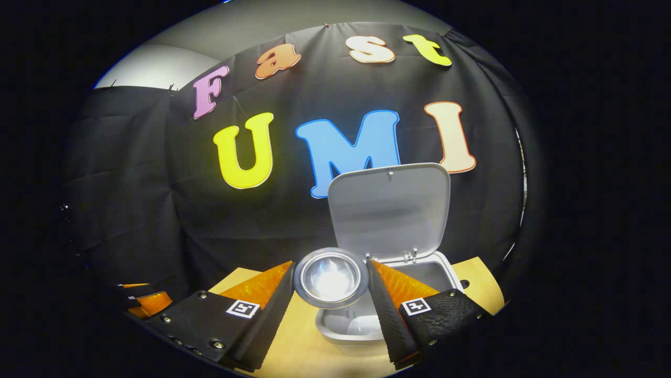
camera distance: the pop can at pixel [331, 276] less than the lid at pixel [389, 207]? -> Yes
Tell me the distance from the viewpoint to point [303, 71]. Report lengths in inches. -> 19.5 in
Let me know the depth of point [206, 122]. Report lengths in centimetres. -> 54.1 cm
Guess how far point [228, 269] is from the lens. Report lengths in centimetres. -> 69.5 cm
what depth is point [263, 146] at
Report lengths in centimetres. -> 55.9 cm
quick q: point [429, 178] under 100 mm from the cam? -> No
